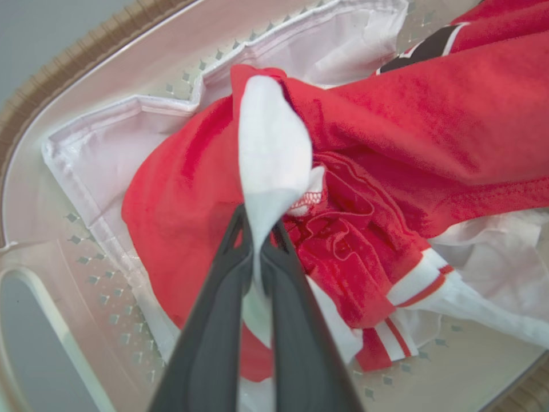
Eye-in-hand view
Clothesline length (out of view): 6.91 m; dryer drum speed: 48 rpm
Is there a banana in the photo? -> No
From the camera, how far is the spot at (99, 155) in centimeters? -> 16.0cm
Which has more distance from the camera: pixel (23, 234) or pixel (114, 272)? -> pixel (114, 272)
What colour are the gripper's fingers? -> The gripper's fingers are dark grey.
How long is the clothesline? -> 6.91 m
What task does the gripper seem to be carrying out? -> Picking up laundry
